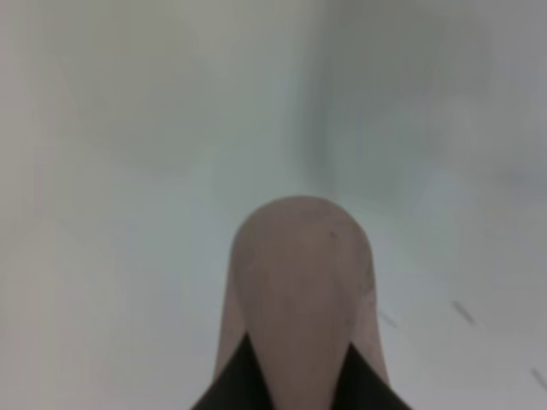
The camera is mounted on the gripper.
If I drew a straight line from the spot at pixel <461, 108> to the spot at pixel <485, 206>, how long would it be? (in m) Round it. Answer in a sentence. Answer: The actual distance between the spot at pixel <461, 108> and the spot at pixel <485, 206> is close to 0.04 m.
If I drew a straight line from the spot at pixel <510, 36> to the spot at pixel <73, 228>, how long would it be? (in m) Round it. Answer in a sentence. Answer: The actual distance between the spot at pixel <510, 36> and the spot at pixel <73, 228> is close to 0.19 m.
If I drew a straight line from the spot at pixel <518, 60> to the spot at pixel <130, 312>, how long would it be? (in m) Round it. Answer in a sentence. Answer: The actual distance between the spot at pixel <518, 60> and the spot at pixel <130, 312> is close to 0.19 m.
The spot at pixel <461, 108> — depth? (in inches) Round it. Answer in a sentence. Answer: From the lens, the spot at pixel <461, 108> is about 8 in away.
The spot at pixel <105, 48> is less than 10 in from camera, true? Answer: Yes
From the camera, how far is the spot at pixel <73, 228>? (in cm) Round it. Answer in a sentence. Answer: The distance between the lens and the spot at pixel <73, 228> is 23 cm.
